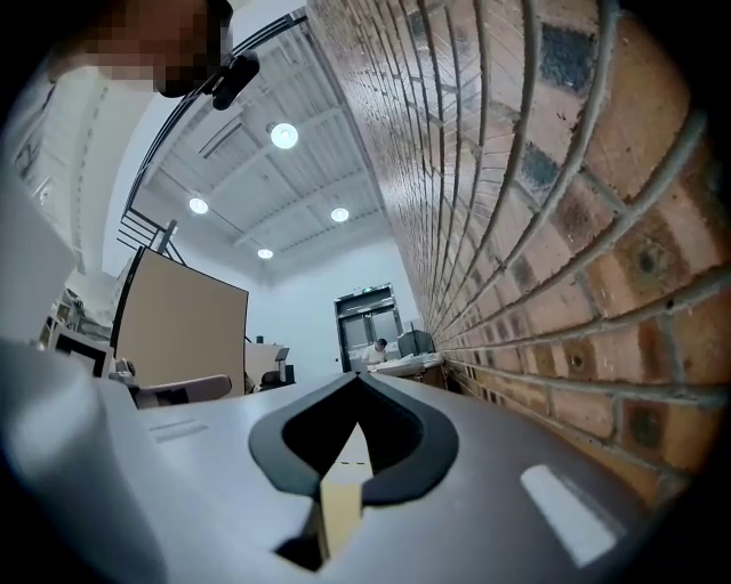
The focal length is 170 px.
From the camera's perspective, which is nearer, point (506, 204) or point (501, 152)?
point (501, 152)

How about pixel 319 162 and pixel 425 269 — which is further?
pixel 319 162

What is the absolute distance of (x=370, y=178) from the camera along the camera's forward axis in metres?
3.955

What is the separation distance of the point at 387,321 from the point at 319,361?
2213mm

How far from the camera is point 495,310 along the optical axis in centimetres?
30.0

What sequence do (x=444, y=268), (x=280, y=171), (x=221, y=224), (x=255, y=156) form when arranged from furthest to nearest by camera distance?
(x=221, y=224) > (x=280, y=171) > (x=255, y=156) > (x=444, y=268)

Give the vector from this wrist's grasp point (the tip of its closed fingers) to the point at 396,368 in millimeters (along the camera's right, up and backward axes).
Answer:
(143, -297, -601)

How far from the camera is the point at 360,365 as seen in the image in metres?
4.311

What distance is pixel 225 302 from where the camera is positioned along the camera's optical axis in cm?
110.9

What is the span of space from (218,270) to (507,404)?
19.604 ft

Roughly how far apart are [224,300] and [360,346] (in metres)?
3.804

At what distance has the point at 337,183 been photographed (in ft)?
13.776

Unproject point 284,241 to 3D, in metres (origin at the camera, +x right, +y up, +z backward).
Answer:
(-2.849, 1.690, -5.642)

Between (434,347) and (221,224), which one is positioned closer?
(434,347)

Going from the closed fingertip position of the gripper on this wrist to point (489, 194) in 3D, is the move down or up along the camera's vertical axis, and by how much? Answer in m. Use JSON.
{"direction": "up", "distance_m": 0.194}

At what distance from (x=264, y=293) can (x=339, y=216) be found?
12.259ft

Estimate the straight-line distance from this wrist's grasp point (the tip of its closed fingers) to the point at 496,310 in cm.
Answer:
32.5

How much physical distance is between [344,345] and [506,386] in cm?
459.6

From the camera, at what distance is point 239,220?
4.381m

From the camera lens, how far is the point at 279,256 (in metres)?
6.132

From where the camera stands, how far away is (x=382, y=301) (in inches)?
184.93

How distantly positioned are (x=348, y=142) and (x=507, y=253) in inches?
186.19

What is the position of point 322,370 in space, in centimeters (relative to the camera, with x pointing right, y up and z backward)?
(-118.7, -223.6, -441.4)

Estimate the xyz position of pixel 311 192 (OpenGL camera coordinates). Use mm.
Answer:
(-1534, 2729, -4360)

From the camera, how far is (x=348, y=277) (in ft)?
16.770

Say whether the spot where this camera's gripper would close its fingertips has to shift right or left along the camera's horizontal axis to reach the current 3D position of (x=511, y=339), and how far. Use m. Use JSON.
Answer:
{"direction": "right", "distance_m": 0.273}

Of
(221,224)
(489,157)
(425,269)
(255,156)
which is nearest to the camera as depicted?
(489,157)
